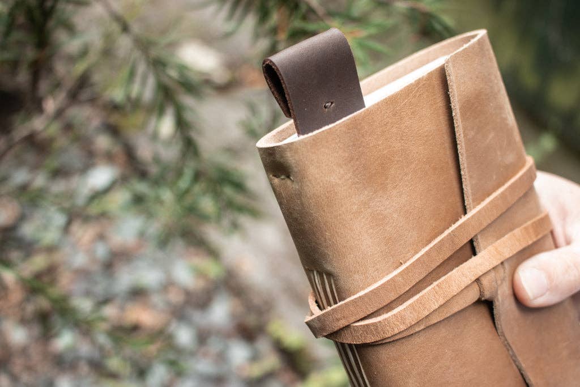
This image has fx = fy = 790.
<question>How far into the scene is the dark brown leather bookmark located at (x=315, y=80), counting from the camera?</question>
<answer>About 13.0 inches.</answer>
